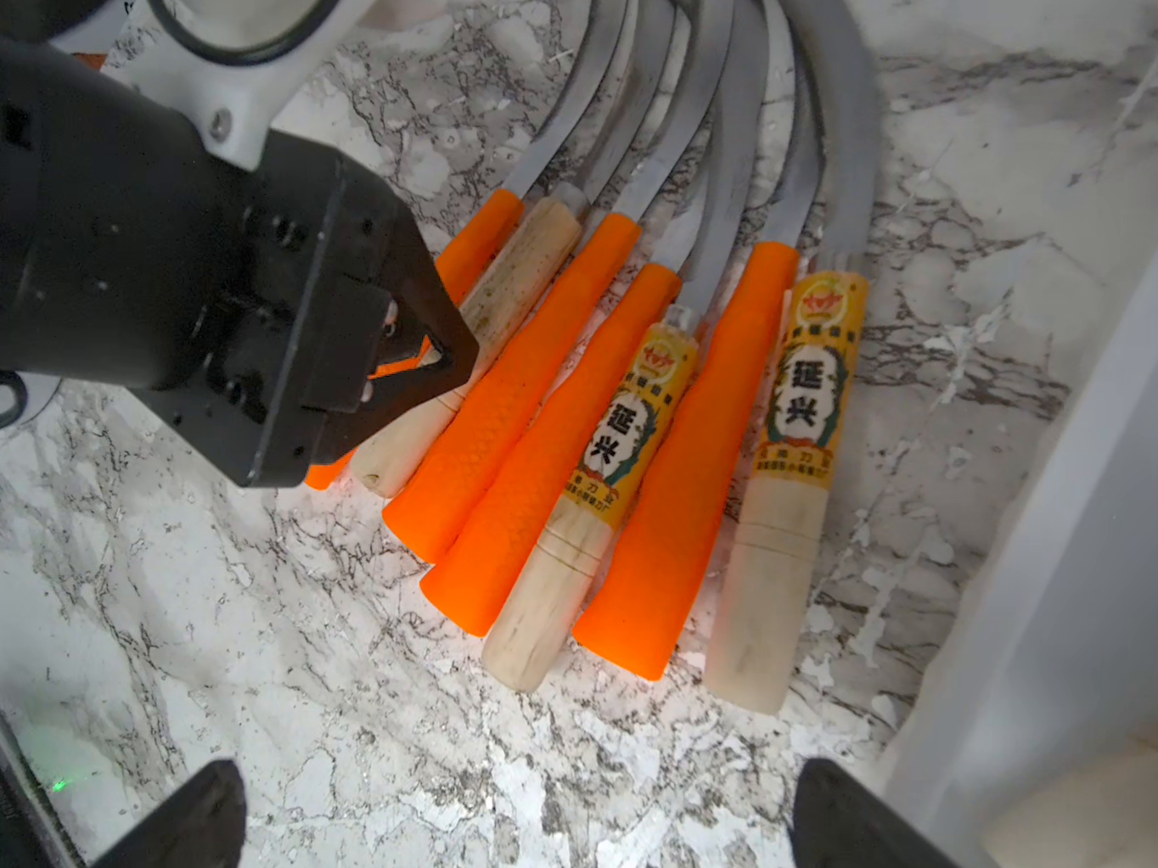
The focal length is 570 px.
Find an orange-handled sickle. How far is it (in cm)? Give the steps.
Pixel: (468, 585)
Opposite edges: (448, 616), (676, 274)
Size in the image = √((676 - 448)² + (616 - 274)²) = 411 px
Real size ≈ 14.4 cm
Depth = focal length · real size / size in the image = 570 · 14.4 / 411 = 20.0 cm
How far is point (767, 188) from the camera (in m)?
0.207
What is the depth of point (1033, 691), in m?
0.160
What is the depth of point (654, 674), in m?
0.186
